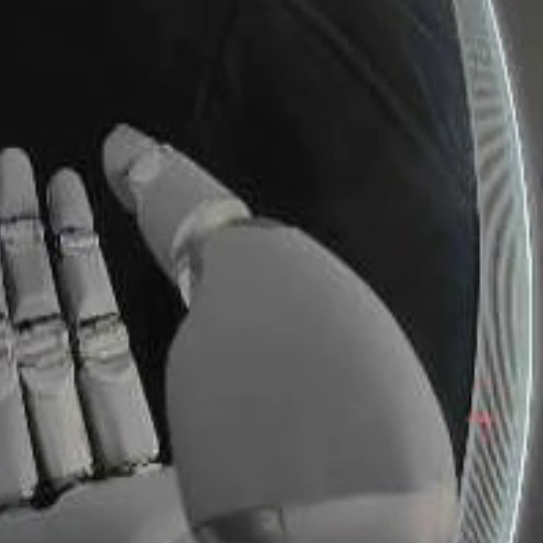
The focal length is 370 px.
Input: what is distance of the surface at [292, 97] to the camera
Measure in mm. Answer in JSON.
Output: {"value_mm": 973}
Input: From this vantage point, how far off is the surface at [388, 179], in mm? Answer in JSON.
Output: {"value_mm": 1216}
Input: the surface at [456, 4] or the surface at [300, 182] nearer to camera
Answer in JSON.
Output: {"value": "surface at [300, 182]"}
Input: I'd like to know which is nearer the camera: the surface at [349, 218] or the surface at [272, 135]. Answer in JSON.
Output: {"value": "surface at [272, 135]"}
Input: The surface at [327, 105]: less than 2000 mm from camera? Answer in JSON.
Output: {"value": true}
